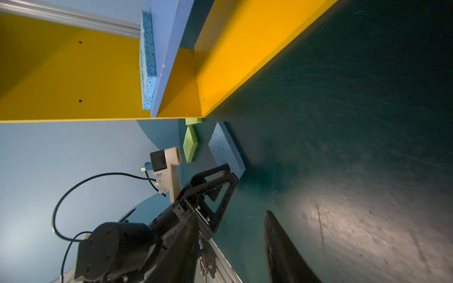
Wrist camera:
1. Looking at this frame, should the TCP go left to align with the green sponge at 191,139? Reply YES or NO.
YES
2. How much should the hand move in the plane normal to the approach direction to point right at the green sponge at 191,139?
Left by 11.3 cm; down by 16.6 cm
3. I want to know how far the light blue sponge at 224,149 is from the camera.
~34.1 cm
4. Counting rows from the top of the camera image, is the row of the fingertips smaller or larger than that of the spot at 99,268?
Smaller
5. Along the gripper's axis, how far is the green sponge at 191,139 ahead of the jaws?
~38.9 cm
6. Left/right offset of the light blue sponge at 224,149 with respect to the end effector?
Left by 0.4 cm
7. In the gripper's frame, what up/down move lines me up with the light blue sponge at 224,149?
Down by 10.0 cm
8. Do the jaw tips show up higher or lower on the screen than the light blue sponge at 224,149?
Lower
